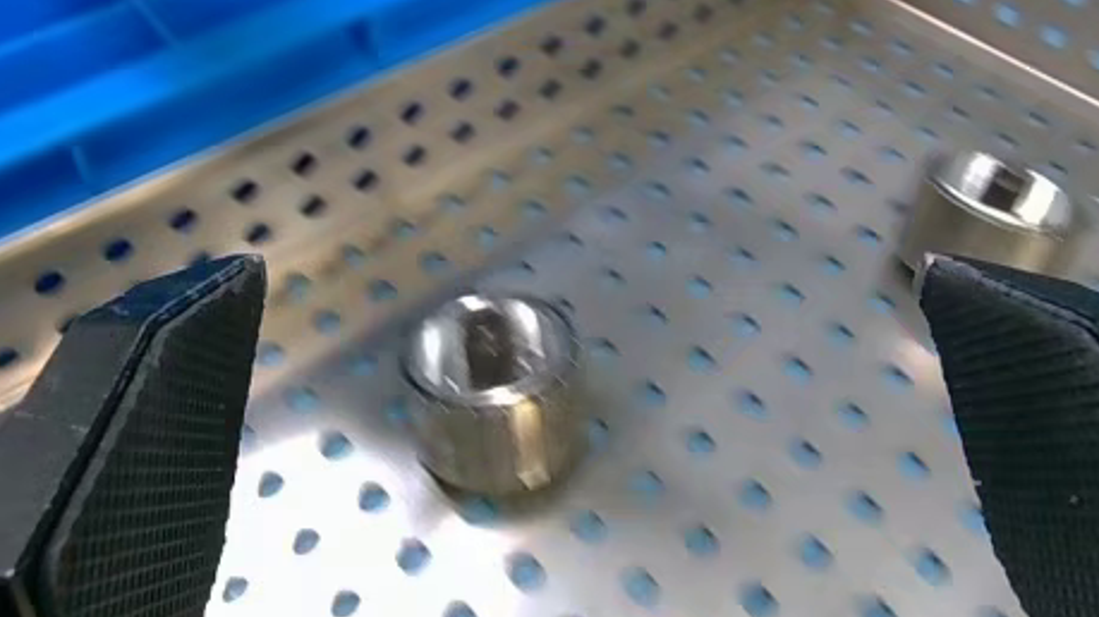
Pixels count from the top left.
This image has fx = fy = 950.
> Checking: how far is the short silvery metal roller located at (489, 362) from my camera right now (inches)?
7.3
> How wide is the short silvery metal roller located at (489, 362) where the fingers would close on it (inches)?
1.3
